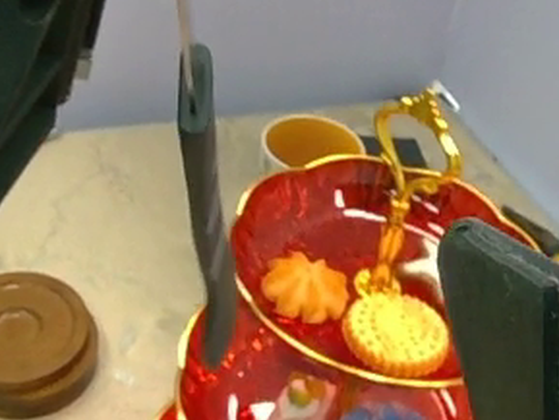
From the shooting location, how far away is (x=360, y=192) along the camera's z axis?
47.2 cm

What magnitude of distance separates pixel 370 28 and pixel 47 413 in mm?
589

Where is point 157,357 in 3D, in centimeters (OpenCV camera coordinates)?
(-9.7, 11.5, 66.5)

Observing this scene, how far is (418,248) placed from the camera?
44.9cm

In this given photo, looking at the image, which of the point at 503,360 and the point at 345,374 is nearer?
the point at 503,360

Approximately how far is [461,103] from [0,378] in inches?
25.98

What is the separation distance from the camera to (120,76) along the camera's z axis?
89.5 cm

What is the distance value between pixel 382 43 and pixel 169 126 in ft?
0.934

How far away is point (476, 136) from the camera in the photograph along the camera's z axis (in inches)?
38.84

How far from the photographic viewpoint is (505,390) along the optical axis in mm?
125

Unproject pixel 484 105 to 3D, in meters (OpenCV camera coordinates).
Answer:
(0.235, -0.123, 0.992)

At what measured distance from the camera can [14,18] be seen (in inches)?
7.19

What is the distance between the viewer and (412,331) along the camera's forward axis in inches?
15.80

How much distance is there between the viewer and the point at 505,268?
0.124m

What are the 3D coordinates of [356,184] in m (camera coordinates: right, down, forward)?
(0.042, -0.015, 0.473)

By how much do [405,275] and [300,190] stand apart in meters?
0.073

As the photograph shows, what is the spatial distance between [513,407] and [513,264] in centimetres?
2.0

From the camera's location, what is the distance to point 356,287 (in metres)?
0.434

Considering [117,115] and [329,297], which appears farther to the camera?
[117,115]

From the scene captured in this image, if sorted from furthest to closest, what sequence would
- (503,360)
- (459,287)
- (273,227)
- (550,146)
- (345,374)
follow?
(550,146) → (273,227) → (345,374) → (459,287) → (503,360)

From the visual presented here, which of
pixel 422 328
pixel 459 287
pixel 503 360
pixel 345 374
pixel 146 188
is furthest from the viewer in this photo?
pixel 146 188

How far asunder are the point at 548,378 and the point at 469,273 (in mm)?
32

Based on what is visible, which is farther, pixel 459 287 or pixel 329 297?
pixel 329 297
